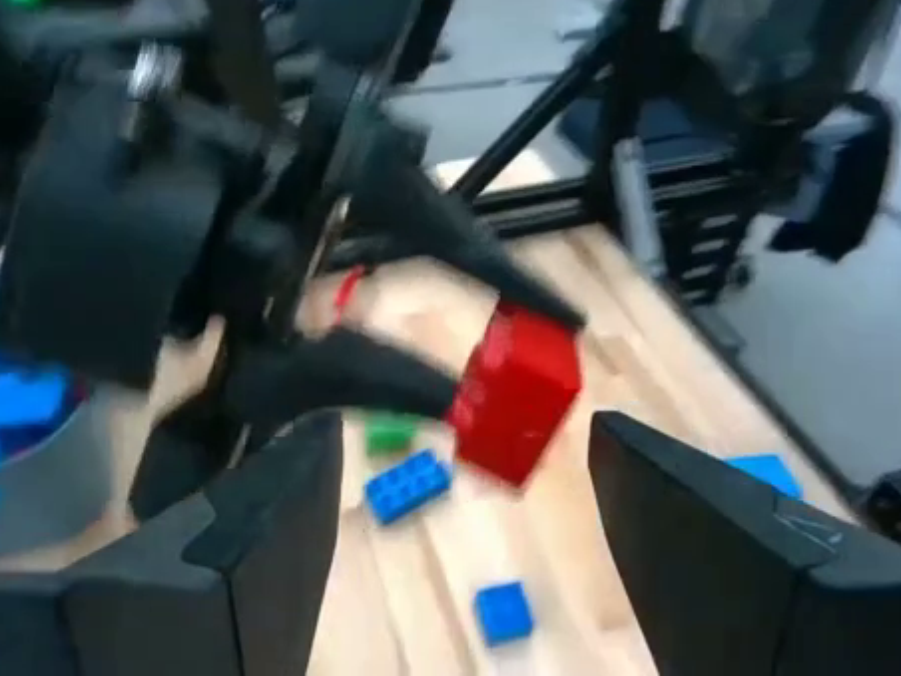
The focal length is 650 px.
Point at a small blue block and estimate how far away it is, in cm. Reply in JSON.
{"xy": [505, 615], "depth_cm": 42.3}
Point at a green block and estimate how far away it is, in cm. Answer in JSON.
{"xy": [379, 445], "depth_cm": 53.4}
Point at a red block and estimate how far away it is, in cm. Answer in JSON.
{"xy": [521, 379], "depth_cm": 15.9}
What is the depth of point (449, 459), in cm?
53.5
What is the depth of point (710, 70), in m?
1.595
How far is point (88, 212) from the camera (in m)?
0.122
